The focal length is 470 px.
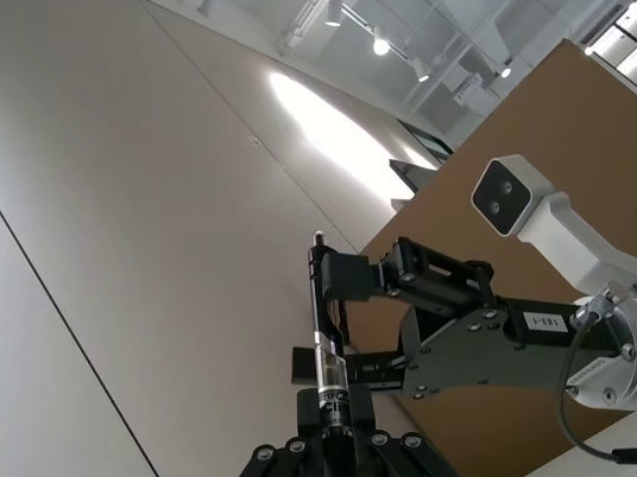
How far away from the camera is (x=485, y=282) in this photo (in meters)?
0.207

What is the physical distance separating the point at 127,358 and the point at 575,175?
0.796 meters

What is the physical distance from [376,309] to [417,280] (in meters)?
0.826

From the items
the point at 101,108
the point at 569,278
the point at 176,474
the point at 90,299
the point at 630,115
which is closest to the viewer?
the point at 569,278

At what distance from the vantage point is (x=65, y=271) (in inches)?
28.32

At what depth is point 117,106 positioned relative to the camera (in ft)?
3.868

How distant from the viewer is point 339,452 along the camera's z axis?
0.150 metres

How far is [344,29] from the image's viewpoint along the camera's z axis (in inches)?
121.36

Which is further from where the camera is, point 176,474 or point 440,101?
point 440,101

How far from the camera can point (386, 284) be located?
0.196 metres

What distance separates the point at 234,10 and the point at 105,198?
1.758m

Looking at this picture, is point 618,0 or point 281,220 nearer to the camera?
point 281,220

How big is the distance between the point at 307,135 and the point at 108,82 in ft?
2.980

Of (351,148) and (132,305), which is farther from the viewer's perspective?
(351,148)

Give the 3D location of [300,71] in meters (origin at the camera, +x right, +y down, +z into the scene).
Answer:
(-0.111, -1.013, 2.850)

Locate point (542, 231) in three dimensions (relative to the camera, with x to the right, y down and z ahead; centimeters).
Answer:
(14.9, -0.4, 31.1)

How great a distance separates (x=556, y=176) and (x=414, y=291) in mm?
755

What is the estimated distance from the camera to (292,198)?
1.488 metres

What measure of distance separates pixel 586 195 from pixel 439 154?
9.970ft

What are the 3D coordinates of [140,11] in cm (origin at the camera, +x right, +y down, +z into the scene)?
(-69.5, -89.1, 182.6)

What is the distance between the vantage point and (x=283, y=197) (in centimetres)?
144.7

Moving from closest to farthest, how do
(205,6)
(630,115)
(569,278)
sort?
(569,278)
(630,115)
(205,6)

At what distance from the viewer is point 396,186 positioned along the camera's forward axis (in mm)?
2342
